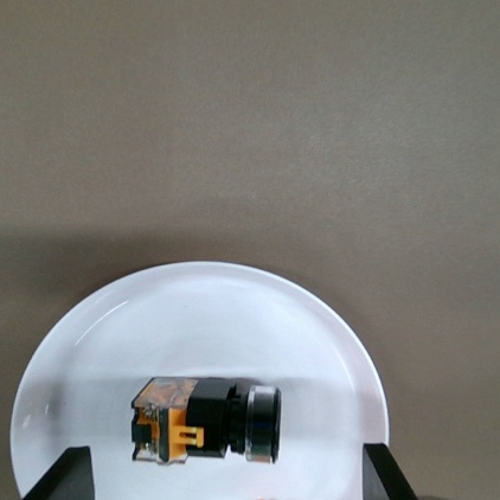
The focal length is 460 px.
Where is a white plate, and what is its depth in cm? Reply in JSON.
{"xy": [185, 319], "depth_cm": 22.7}
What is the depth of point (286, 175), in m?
0.224
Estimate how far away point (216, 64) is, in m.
0.214
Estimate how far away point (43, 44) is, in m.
0.208
